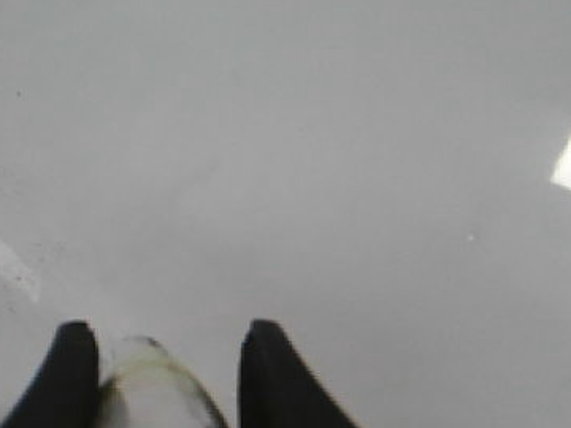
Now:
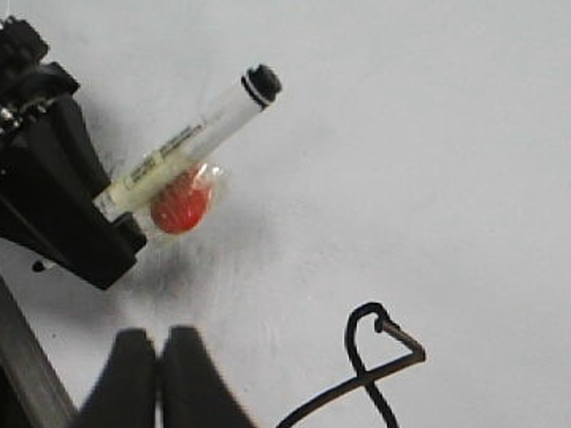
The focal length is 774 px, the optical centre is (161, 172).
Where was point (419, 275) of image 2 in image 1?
[195, 292]
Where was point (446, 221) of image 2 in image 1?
[235, 202]
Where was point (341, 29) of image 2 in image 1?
out of view
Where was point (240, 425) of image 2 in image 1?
on the gripper
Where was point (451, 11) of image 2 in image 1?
out of view
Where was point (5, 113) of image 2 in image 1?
out of view
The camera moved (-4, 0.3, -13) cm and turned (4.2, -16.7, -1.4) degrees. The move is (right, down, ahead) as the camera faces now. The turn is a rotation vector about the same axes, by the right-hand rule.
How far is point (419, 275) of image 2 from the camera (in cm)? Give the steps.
In image 1: (195, 292)
Lens distortion: small
Corrected for the turn = (195, 292) rotated by (-4.2, 16.7, 1.4) degrees = (429, 364)
Shift in y = 364 - 275 = 89 px
Pixels from centre = 364 - 172 = 192 px
Depth = (focal length * move down - pixels from centre * move ahead) / shift = (774 * 0.3 - 192 * (-13)) / 89 = (232.2 - (-2496)) / 89 = 2728.2 / 89 = 30.7 cm
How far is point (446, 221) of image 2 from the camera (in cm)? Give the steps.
In image 1: (235, 202)
Lens distortion: small
Corrected for the turn = (235, 202) rotated by (-4.2, 16.7, 1.4) degrees = (476, 269)
Shift in y = 269 - 221 = 48 px
Pixels from centre = 269 - 172 = 97 px
Depth = (focal length * move down - pixels from centre * move ahead) / shift = (774 * 0.3 - 97 * (-13)) / 48 = (232.2 - (-1261)) / 48 = 1493.2 / 48 = 31.1 cm
